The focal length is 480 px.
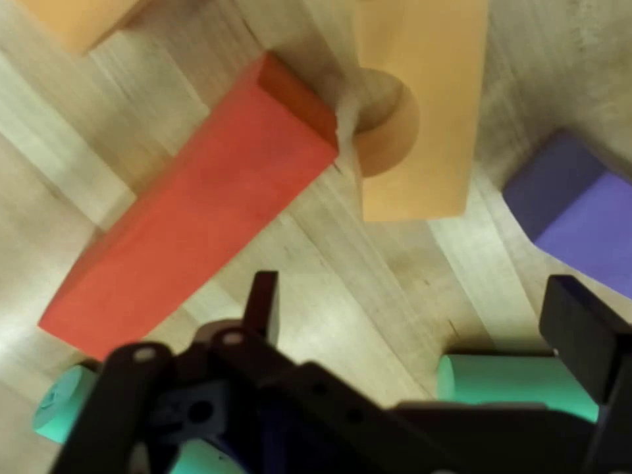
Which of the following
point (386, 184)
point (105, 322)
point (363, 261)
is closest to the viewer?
point (386, 184)

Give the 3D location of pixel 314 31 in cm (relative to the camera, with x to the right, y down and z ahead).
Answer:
(-0.1, -7.4, 17.4)

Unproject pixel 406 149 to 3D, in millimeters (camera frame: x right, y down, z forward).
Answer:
(31, -30, 163)

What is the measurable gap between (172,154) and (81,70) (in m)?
0.04

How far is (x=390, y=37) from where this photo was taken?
0.14m

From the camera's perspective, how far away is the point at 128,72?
0.18 metres

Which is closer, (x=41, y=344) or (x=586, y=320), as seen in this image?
(x=586, y=320)

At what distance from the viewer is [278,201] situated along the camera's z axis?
0.17 meters

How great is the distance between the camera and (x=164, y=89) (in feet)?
0.61

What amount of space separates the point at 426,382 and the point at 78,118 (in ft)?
0.76

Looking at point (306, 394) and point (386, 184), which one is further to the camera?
point (386, 184)

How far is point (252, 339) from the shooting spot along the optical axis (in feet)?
0.38

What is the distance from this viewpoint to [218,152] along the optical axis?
16.1 centimetres

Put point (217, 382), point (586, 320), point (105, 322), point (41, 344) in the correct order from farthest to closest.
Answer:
point (41, 344) > point (105, 322) > point (586, 320) > point (217, 382)

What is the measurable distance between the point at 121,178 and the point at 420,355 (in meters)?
0.18

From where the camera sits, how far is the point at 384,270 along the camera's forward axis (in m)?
0.24

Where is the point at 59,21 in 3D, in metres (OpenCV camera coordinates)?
(-0.073, -0.062, 0.139)

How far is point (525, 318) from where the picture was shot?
0.26 meters

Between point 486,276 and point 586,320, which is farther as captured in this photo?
point 486,276

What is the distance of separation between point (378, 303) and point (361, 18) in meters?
0.15

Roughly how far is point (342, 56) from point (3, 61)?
0.13 meters

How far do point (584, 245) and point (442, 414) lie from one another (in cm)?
12.1

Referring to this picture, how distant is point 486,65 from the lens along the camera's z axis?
180mm
